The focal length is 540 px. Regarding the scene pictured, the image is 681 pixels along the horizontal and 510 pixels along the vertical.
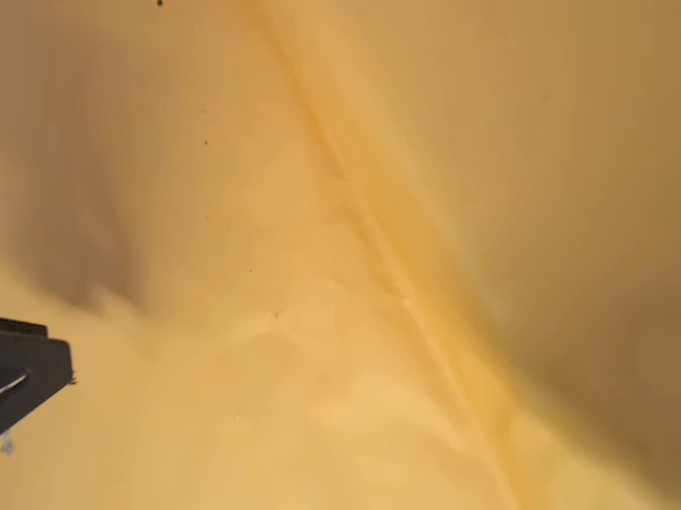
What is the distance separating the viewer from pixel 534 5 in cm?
17.2

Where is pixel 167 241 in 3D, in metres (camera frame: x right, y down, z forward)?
(-0.075, -0.005, 0.235)

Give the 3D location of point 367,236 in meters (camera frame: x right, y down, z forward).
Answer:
(0.010, -0.006, 0.193)

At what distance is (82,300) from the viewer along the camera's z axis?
10.12 inches

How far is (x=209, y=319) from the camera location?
223 mm

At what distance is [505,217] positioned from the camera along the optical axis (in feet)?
0.567

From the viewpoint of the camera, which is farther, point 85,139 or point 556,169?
point 85,139

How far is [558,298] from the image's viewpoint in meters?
0.165

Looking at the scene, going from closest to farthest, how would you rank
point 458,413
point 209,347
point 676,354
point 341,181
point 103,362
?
point 676,354, point 458,413, point 341,181, point 209,347, point 103,362

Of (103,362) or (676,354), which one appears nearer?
(676,354)

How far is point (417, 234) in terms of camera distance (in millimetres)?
185

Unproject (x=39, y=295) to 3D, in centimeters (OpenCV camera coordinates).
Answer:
(-15.2, 1.9, 27.1)

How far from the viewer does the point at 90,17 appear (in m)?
0.264

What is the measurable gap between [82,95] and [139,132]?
45 millimetres

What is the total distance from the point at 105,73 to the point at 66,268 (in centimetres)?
9.0

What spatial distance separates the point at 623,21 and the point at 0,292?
305 millimetres

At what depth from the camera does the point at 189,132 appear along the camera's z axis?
0.762 ft

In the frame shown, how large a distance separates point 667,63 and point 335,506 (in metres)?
0.171

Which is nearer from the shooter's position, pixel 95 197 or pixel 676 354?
pixel 676 354

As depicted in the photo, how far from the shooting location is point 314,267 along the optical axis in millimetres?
202

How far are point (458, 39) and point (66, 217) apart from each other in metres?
0.200

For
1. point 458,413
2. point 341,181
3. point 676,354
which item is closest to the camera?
point 676,354

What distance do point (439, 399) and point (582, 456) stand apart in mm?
45
